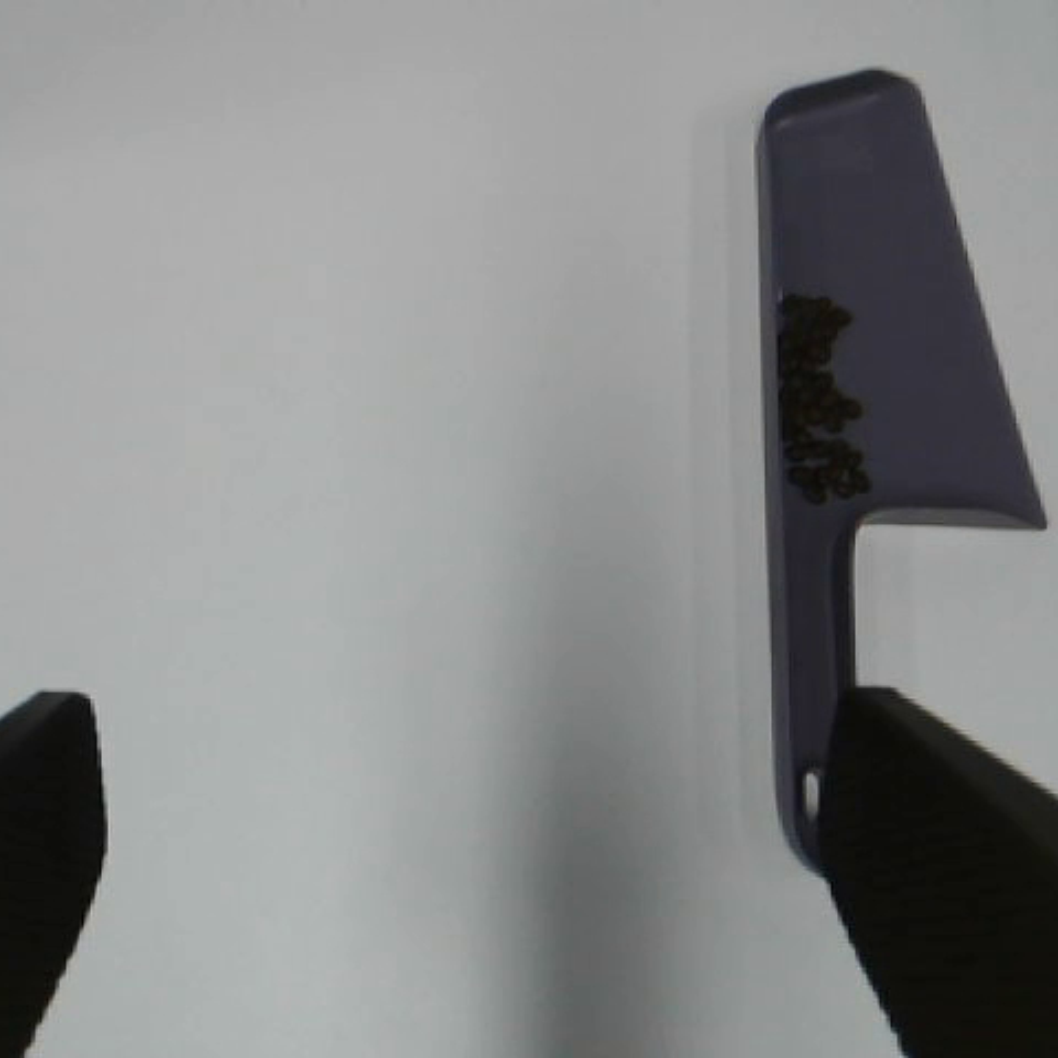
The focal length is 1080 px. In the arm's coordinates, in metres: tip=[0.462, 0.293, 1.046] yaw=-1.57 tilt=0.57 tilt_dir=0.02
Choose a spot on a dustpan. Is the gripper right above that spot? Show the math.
Dustpan: at (898, 265)
Going straight down, the gripper lands at: (455, 724)
Offset right in the image ≈ 0.197 m
Offset up in the image ≈ 0.205 m
Image right, in the arm's axes = (cos(yaw), sin(yaw)) = (cos(-1.57), sin(-1.57)) = (0.001, -1.000)
Image up, in the arm's axes = (-sin(yaw), cos(yaw)) = (1.000, 0.001)
Move = offset right × image right + offset up × image up = 0.197 × (0.001, -1.000) + 0.205 × (1.000, 0.001) = (0.205, -0.197) m
Goal = tip + move = (0.462, 0.293) + (0.205, -0.197) = (0.667, 0.096) m
Distance to move = √(0.205² + (-0.197)²) = 0.284 m
Lined up (within 0.02 m)? 0.284 ≥ 0.02, so no
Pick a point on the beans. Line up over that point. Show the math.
Beans: at (821, 397)
Going straight down, the gripper lands at: (455, 724)
Offset right in the image ≈ 0.157 m
Offset up in the image ≈ 0.141 m
Image right, in the arm's axes = (cos(yaw), sin(yaw)) = (cos(-1.57), sin(-1.57)) = (0.001, -1.000)
Image up, in the arm's axes = (-sin(yaw), cos(yaw)) = (1.000, 0.001)
Move = offset right × image right + offset up × image up = 0.157 × (0.001, -1.000) + 0.141 × (1.000, 0.001) = (0.141, -0.157) m
Goal = tip + move = (0.462, 0.293) + (0.141, -0.157) = (0.603, 0.136) m
Distance to move = √(0.141² + (-0.157)²) = 0.211 m
Lined up already (within 0.02 m)? 0.211 ≥ 0.02, so no
